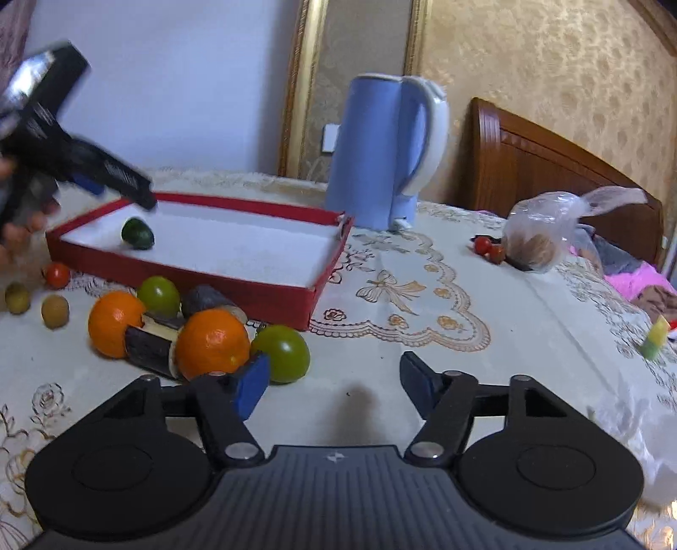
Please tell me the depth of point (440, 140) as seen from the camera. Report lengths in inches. About 14.2 inches from the camera.
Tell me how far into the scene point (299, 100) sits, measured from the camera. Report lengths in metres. 0.834 metres, roughly.
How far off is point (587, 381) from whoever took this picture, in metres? The depth is 0.200 metres.
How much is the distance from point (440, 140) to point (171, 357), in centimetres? I get 37.7 centimetres.
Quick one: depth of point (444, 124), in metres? It's roughly 0.350 metres from the lens.
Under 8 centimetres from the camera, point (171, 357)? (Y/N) N.
